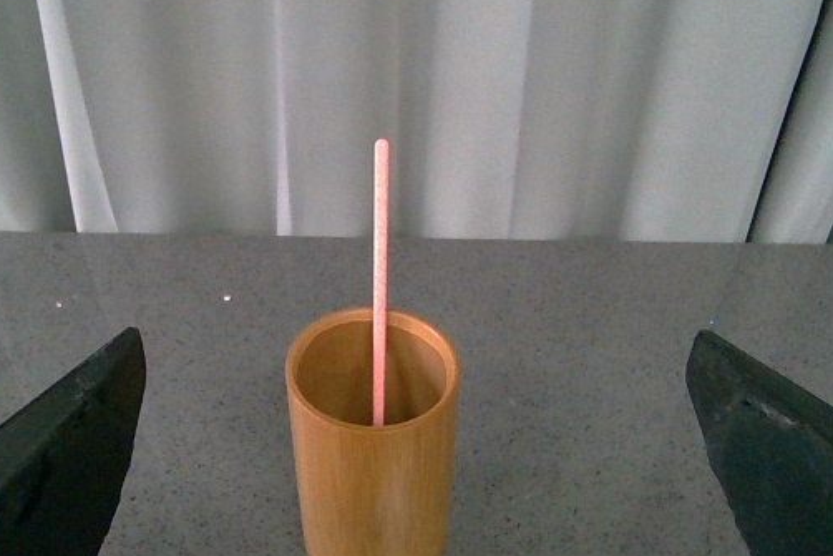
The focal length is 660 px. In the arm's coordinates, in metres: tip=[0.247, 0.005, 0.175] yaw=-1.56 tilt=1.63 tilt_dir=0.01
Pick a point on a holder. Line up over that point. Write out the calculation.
Holder: pixel (374, 490)
Going straight down, the gripper lands: below the picture
Error right in the picture ≈ -0.003 m
Error up in the picture ≈ 0.129 m
Picture right, in the arm's axes = (cos(yaw), sin(yaw)) = (cos(-1.56), sin(-1.56)) = (0.011, -1.000)
Picture up, in the arm's axes = (-sin(yaw), cos(yaw)) = (1.000, 0.011)
Move = error right × picture right + error up × picture up = -0.003 × (0.011, -1.000) + 0.129 × (1.000, 0.011) = (0.129, 0.004) m
Target = tip + move = (0.247, 0.005) + (0.129, 0.004) = (0.376, 0.009) m
Distance to move = √(0.129² + 0.004²) = 0.129 m
Lined up to begin with (within 0.02 m)? 0.129 ≥ 0.02, so no
